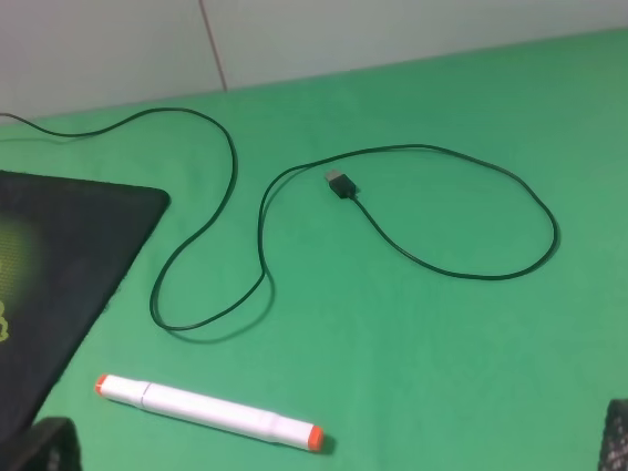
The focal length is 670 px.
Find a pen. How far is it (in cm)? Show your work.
Position in the image: (206, 411)
Endpoints: (206, 426), (213, 398)
Span in pixels = √((213 − 206)² + (426 − 398)²) = 29 px
Real span ≈ 1.7 cm
Depth = focal length × real span ÷ span in pixels = 670 × 1.7 ÷ 29 = 39.3 cm
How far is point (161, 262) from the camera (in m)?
0.53
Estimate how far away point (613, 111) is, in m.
0.61
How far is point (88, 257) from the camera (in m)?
0.54
